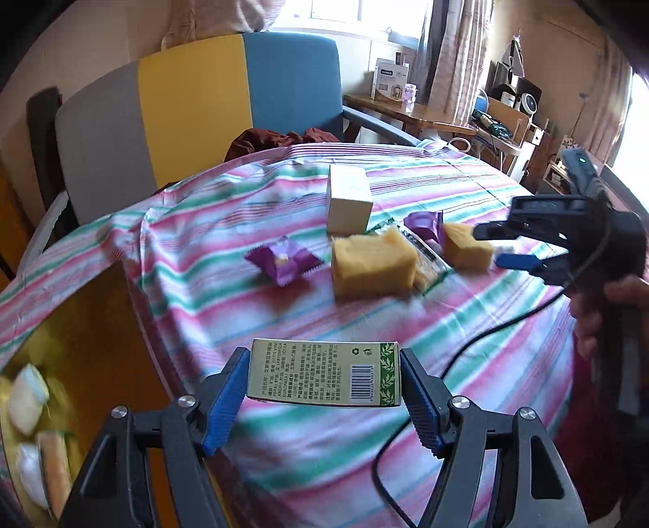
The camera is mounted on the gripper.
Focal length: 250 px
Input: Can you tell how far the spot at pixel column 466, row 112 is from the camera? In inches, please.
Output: It's about 45.3 inches away.
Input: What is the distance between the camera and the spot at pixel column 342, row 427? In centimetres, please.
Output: Close to 16.1 centimetres.
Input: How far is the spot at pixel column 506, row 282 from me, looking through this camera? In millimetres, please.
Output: The depth is 274 millimetres.
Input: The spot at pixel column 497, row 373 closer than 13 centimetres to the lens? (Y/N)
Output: N
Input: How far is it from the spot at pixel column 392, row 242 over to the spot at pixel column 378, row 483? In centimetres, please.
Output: I get 21.0 centimetres.
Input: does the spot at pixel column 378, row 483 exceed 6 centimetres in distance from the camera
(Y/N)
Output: Y
